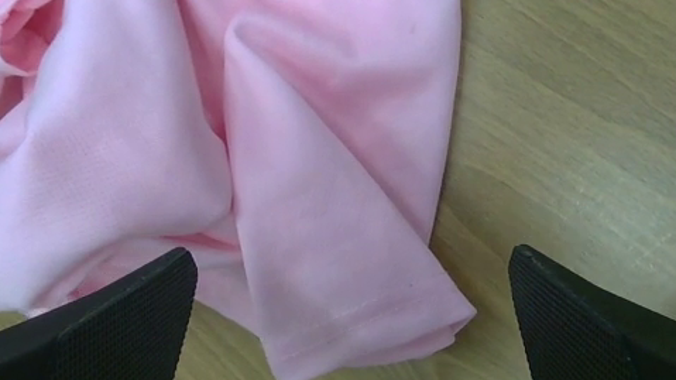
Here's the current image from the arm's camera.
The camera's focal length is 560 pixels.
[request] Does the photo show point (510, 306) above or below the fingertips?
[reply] Below.
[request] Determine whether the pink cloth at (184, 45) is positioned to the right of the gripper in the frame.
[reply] Nope.
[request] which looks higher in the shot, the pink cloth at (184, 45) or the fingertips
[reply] The pink cloth at (184, 45).
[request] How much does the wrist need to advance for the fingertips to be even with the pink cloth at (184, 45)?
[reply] 88mm.
